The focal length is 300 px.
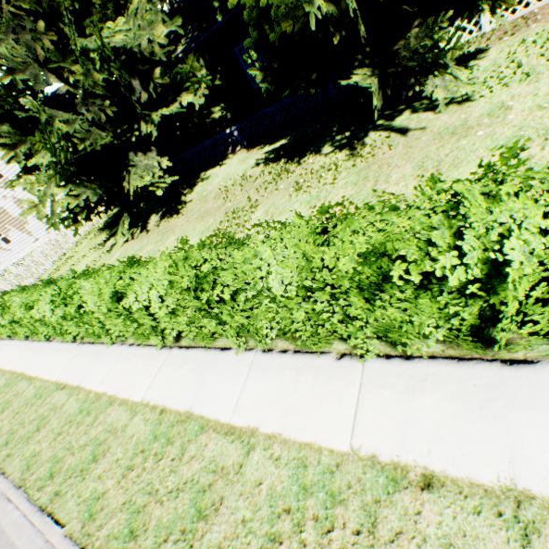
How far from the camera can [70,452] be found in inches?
211

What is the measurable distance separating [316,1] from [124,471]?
8.59m

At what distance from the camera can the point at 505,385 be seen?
290cm

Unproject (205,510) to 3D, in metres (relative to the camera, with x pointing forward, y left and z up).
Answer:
(3.45, 0.83, -2.80)

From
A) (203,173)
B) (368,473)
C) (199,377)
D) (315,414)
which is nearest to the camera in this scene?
(368,473)

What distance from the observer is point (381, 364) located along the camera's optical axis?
144 inches

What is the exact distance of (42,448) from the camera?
5872mm

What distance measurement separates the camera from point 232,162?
14.3 m

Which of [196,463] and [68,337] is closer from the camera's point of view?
[196,463]

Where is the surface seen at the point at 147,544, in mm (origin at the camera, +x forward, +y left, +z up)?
(3495, 1536, -3268)

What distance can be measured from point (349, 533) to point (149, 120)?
479 inches

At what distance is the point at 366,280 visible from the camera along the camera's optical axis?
120 inches

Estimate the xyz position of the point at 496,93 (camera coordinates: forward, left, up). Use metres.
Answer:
(6.81, -4.97, 4.04)

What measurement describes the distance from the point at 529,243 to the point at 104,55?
10.9 metres

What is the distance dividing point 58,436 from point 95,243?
14011 mm

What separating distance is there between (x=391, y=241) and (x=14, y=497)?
7.71 m

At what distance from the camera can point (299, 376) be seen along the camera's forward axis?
410cm

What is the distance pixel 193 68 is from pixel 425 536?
12.9m

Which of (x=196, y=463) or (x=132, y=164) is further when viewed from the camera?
(x=132, y=164)

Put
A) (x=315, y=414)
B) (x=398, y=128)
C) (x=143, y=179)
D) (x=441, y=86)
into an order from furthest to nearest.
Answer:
(x=143, y=179) → (x=398, y=128) → (x=441, y=86) → (x=315, y=414)

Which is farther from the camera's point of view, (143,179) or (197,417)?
(143,179)

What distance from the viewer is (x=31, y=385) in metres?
8.12

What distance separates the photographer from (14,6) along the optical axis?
965 cm
